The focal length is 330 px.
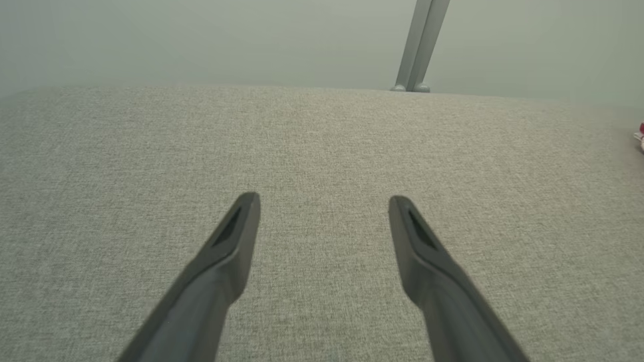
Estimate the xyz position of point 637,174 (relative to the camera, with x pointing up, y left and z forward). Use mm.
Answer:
(7, -290, 290)

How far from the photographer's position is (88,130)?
0.252 meters

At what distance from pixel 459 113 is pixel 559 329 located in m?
0.227

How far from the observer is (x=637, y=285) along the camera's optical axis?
19.9 centimetres

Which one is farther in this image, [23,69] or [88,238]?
[23,69]

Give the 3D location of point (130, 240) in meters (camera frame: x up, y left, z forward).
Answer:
(-0.034, 0.110, 0.180)

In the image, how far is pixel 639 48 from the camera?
2.115 ft

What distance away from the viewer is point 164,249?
0.179 meters

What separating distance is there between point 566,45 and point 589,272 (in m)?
0.610

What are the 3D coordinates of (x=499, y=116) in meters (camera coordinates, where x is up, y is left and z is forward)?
(0.069, -0.190, 0.347)

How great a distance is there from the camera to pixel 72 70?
49.2cm

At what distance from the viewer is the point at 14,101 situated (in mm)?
280

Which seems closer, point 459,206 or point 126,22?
point 459,206

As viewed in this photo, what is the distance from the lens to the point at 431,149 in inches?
11.11

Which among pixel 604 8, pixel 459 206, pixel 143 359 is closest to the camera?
pixel 143 359

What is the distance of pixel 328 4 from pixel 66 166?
46.1 cm

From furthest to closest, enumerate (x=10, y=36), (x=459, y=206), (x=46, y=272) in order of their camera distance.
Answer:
1. (x=10, y=36)
2. (x=459, y=206)
3. (x=46, y=272)

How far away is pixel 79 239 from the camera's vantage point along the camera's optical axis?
17.7 cm

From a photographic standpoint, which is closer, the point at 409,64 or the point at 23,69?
the point at 23,69

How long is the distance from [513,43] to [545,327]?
0.601 m

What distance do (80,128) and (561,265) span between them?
1.197 ft

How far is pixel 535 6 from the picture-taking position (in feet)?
1.860

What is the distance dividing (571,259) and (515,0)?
53.2 centimetres
